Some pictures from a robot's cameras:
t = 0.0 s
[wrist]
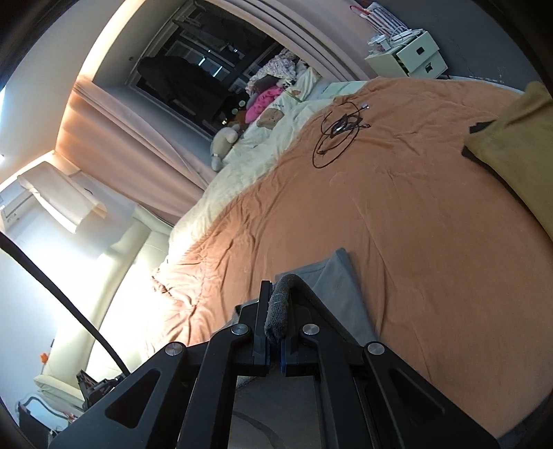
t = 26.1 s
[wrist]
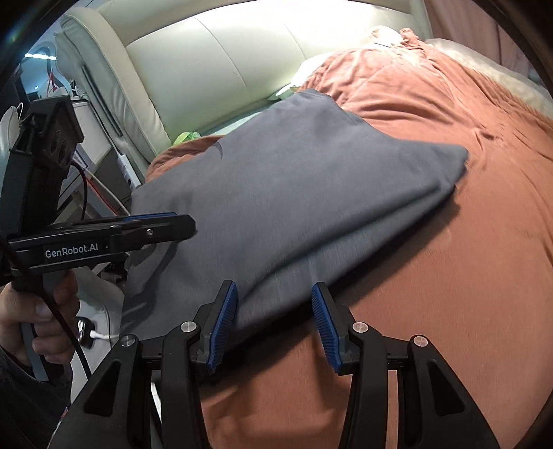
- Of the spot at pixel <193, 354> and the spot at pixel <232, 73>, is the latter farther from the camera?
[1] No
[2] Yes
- [2] Yes
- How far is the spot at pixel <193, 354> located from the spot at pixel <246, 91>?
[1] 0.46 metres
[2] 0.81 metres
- [2] 0.81 metres
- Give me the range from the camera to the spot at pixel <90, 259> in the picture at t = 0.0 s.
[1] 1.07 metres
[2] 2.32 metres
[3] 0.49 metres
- [1] 1.07 metres
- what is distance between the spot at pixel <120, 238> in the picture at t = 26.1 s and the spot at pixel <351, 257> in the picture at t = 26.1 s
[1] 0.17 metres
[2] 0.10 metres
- [1] 0.17 metres
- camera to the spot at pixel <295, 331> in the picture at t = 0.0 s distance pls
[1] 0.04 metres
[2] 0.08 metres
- [2] 0.08 metres
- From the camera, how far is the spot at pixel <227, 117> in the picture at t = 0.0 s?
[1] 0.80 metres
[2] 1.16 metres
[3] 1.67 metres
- [3] 1.67 metres
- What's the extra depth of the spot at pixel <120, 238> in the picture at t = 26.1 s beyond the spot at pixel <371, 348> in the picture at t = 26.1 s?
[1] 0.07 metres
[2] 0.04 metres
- [1] 0.07 metres
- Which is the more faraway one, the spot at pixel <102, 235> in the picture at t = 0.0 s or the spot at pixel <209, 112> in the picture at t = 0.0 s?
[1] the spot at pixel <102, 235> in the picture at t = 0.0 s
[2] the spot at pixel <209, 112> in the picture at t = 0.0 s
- [2] the spot at pixel <209, 112> in the picture at t = 0.0 s
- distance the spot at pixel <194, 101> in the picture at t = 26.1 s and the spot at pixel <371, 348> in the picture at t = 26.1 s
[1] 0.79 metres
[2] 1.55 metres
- [1] 0.79 metres
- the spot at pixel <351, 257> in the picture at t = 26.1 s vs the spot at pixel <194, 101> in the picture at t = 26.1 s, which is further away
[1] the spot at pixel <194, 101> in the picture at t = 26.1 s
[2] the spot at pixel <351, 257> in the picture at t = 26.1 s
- [1] the spot at pixel <194, 101> in the picture at t = 26.1 s
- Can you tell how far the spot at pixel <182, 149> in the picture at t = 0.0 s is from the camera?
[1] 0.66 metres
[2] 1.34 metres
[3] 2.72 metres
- [2] 1.34 metres
